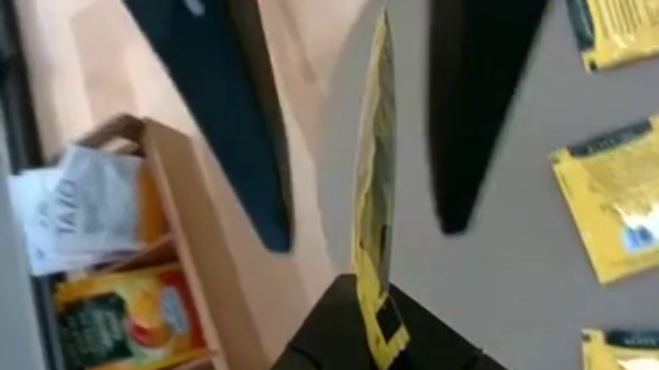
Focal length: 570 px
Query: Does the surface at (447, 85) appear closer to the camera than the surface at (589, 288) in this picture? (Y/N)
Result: Y.
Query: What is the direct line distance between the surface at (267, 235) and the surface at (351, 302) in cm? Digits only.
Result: 1.8
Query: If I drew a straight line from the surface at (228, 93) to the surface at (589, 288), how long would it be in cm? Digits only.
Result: 28.2
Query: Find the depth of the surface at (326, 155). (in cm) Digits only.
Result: 37.3
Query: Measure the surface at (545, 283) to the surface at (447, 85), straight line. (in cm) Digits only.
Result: 26.1
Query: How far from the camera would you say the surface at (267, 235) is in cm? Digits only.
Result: 9.1
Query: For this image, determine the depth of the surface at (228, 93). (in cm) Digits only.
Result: 8.0
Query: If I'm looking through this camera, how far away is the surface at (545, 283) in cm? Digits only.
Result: 31.4
